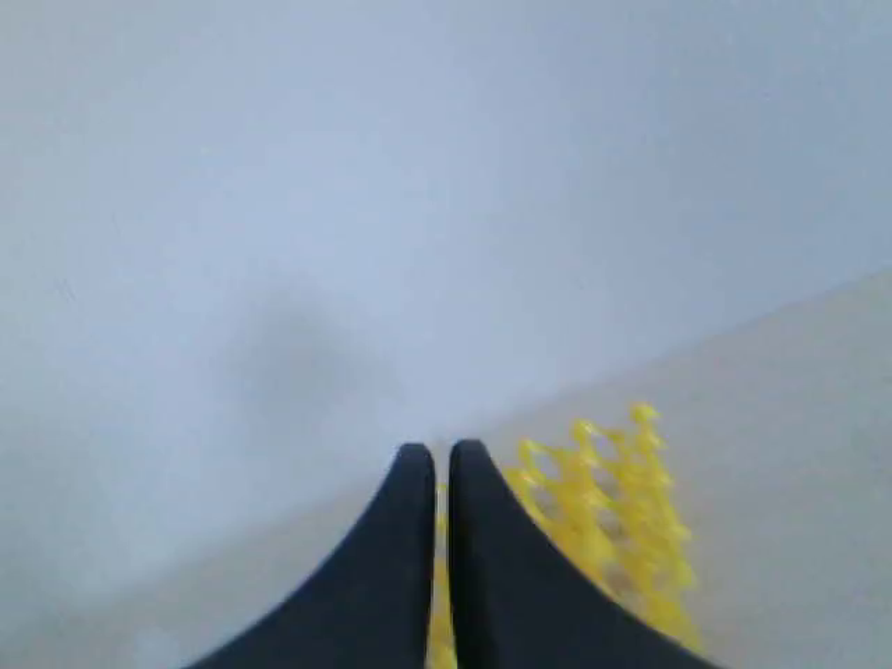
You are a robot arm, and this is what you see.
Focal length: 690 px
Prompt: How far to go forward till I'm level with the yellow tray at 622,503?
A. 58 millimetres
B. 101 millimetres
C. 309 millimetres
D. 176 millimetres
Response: C.

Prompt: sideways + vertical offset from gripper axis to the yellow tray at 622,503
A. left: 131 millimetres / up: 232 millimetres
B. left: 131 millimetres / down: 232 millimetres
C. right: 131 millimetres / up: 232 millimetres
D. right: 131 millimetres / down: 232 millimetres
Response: D.

